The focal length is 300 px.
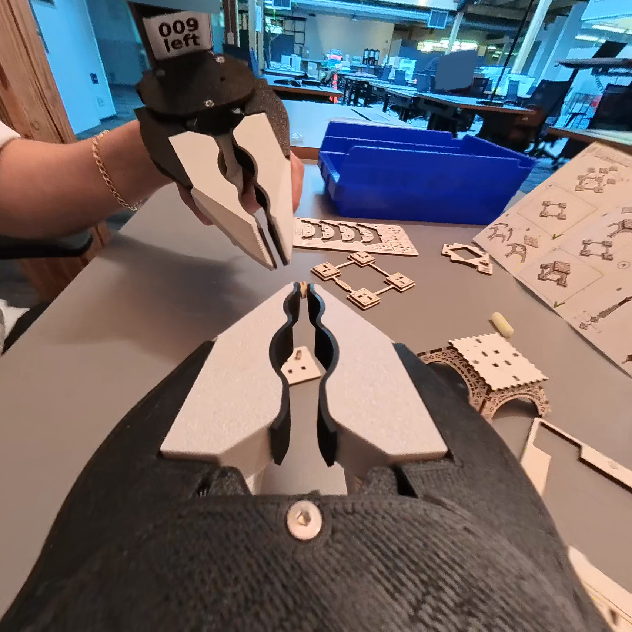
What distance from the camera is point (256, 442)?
0.222ft

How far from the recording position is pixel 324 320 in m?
0.10

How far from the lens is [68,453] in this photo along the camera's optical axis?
6.36 inches

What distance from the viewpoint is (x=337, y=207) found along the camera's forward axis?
0.47m

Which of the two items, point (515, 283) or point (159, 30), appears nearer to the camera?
point (159, 30)

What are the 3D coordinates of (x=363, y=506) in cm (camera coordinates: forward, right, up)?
(5.2, 0.8, -3.3)

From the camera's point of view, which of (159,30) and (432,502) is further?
(159,30)

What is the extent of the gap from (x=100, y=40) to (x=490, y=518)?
20.192 ft

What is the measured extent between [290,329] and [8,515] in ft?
0.55

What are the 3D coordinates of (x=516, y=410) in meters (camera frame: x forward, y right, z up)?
(0.225, 0.145, -0.068)

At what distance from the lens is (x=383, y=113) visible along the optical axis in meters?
1.47

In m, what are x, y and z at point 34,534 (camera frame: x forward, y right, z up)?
(0.134, -0.131, -0.101)

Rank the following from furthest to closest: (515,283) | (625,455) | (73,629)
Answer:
1. (515,283)
2. (625,455)
3. (73,629)

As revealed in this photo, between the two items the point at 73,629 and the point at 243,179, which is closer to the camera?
the point at 73,629

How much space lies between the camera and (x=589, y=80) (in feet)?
13.07

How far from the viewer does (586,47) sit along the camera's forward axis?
4975mm

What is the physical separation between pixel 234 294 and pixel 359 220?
0.865 feet

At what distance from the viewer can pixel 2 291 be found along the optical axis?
1.18m

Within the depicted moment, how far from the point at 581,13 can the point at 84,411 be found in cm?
823.1

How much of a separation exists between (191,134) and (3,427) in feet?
0.68

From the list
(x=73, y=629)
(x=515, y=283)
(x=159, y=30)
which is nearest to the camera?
(x=73, y=629)

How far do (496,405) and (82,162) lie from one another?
0.41 metres

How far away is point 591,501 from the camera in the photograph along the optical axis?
0.18 m
